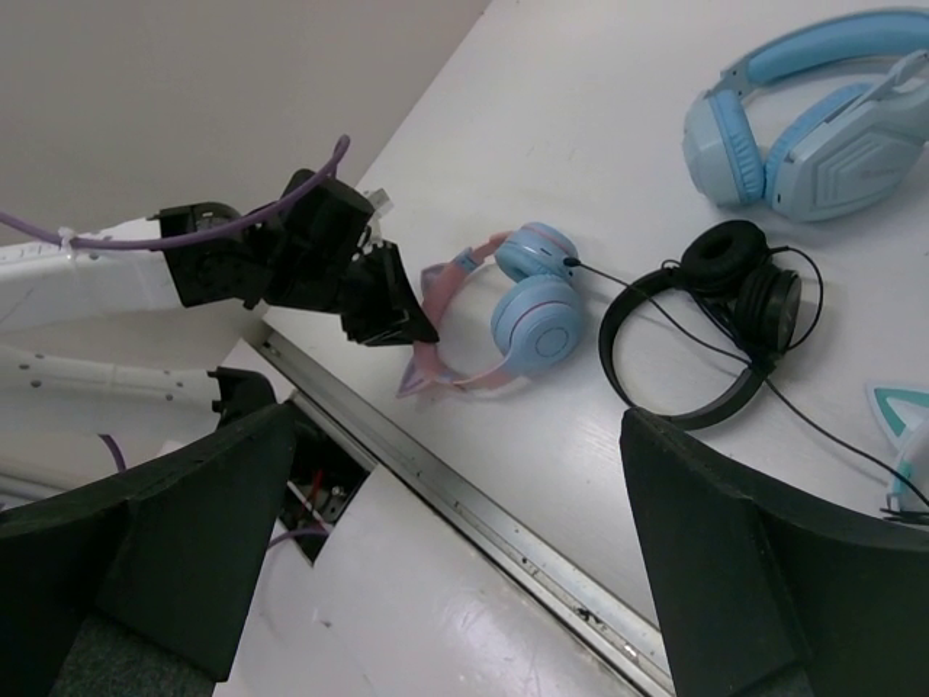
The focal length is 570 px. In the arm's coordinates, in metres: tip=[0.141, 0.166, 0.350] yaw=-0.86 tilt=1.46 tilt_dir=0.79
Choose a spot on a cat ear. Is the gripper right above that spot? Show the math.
Cat ear: at (897, 405)
Going straight down, the gripper lands at: (734, 595)
Error right in the picture ≈ 0.129 m
Error up in the picture ≈ 0.102 m
Picture right, in the arm's axes = (cos(yaw), sin(yaw)) = (cos(-0.86), sin(-0.86)) = (0.652, -0.758)
Picture up, in the arm's axes = (-sin(yaw), cos(yaw)) = (0.758, 0.652)
Move = error right · picture right + error up · picture up = 0.129 · (0.652, -0.758) + 0.102 · (0.758, 0.652) = (0.161, -0.031) m
New position = tip + move = (0.141, 0.166) + (0.161, -0.031) = (0.302, 0.135) m
Distance to move = √(0.161² + (-0.031)²) = 0.164 m
Lined up (within 0.02 m)? 0.164 ≥ 0.02, so no
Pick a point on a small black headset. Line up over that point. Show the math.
Small black headset: at (749, 296)
Going straight down, the gripper lands at: (734, 595)
Error right in the picture ≈ 0.065 m
Error up in the picture ≈ 0.187 m
Picture right, in the arm's axes = (cos(yaw), sin(yaw)) = (cos(-0.86), sin(-0.86)) = (0.652, -0.758)
Picture up, in the arm's axes = (-sin(yaw), cos(yaw)) = (0.758, 0.652)
Move = error right · picture right + error up · picture up = 0.065 · (0.652, -0.758) + 0.187 · (0.758, 0.652) = (0.184, 0.073) m
New position = tip + move = (0.141, 0.166) + (0.184, 0.073) = (0.325, 0.239) m
Distance to move = √(0.184² + 0.073²) = 0.198 m
Lined up to begin with (within 0.02 m)? 0.198 ≥ 0.02, so no
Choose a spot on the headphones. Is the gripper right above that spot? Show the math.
Headphones: at (852, 145)
Going straight down, the gripper lands at: (734, 595)
Error right in the picture ≈ 0.160 m
Error up in the picture ≈ 0.276 m
Picture right, in the arm's axes = (cos(yaw), sin(yaw)) = (cos(-0.86), sin(-0.86)) = (0.652, -0.758)
Picture up, in the arm's axes = (-sin(yaw), cos(yaw)) = (0.758, 0.652)
Move = error right · picture right + error up · picture up = 0.160 · (0.652, -0.758) + 0.276 · (0.758, 0.652) = (0.314, 0.059) m
New position = tip + move = (0.141, 0.166) + (0.314, 0.059) = (0.455, 0.225) m
Distance to move = √(0.314² + 0.059²) = 0.319 m
Lined up (within 0.02 m)? 0.319 ≥ 0.02, so no
